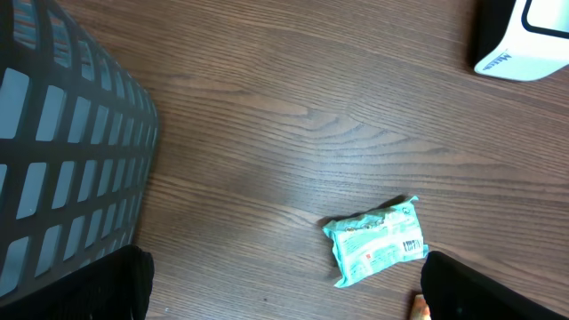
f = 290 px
how far from the teal pack are the gripper tips right now
Answer in centimeters. A rough figure will do. Write numbers in words.
Twenty-seven centimetres

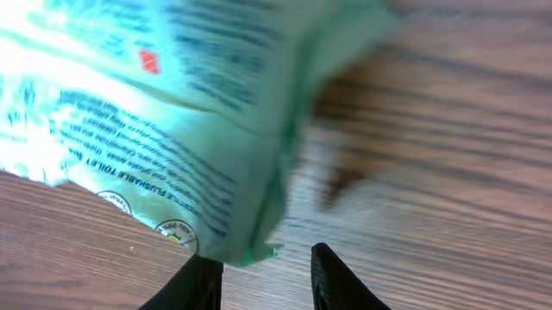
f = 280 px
how far from the teal packet are the gripper tips right now
Answer in centimeters. A rough figure will do. Write numbers in words.
Six centimetres

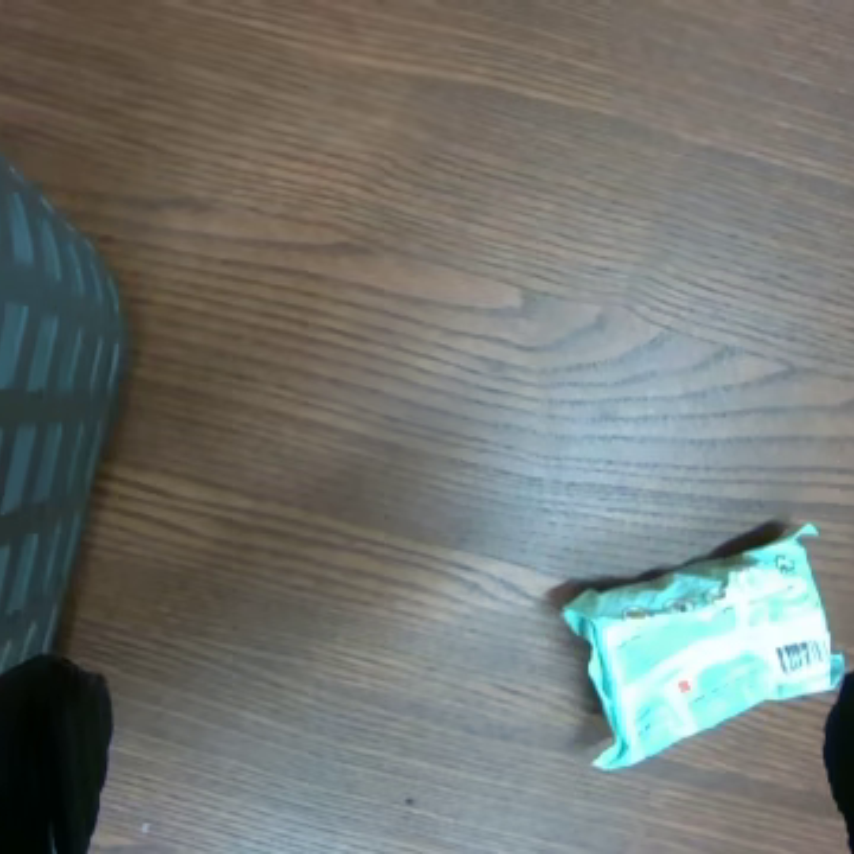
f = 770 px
how far from the teal pack are the gripper tips right now
Answer in centimeters. A rough figure will do. Write numbers in words.
Twenty-seven centimetres

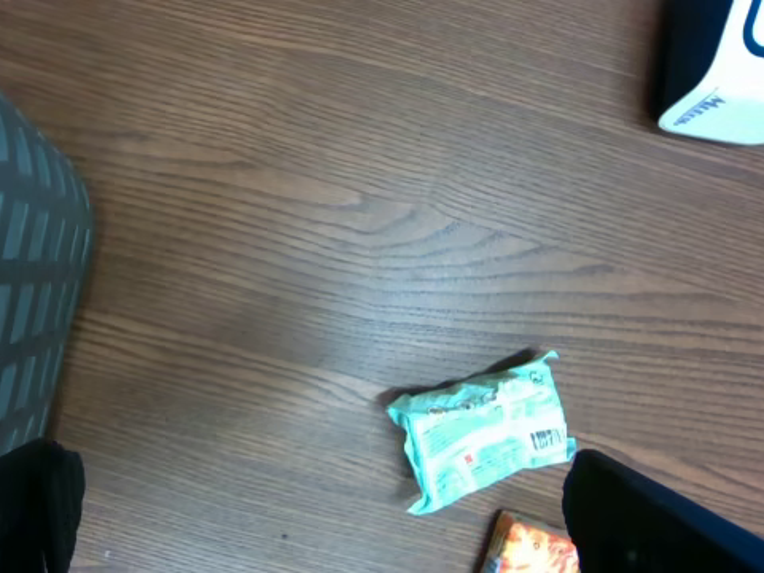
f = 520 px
how far from the white barcode scanner are the gripper tips right now
Answer in centimeters. A rough figure will do. Write numbers in words.
Thirty-seven centimetres

